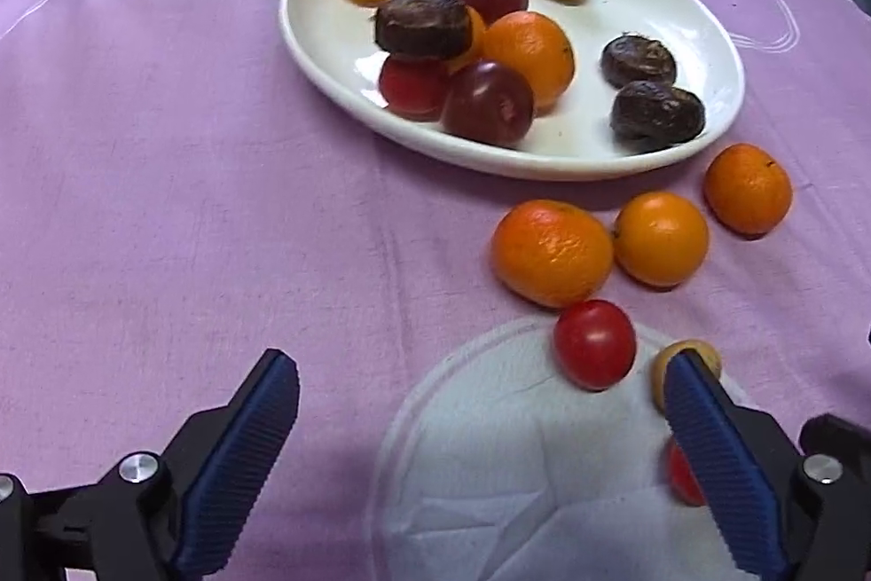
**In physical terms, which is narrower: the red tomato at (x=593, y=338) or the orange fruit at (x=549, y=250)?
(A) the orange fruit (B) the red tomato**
B

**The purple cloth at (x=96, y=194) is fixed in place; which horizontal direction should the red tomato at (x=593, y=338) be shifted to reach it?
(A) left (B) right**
A

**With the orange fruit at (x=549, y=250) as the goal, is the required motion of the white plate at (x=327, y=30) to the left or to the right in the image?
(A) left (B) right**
B

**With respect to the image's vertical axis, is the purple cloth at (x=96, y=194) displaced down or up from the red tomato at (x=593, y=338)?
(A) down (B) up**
B

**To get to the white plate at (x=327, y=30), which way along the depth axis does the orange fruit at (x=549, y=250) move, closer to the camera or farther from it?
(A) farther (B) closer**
A

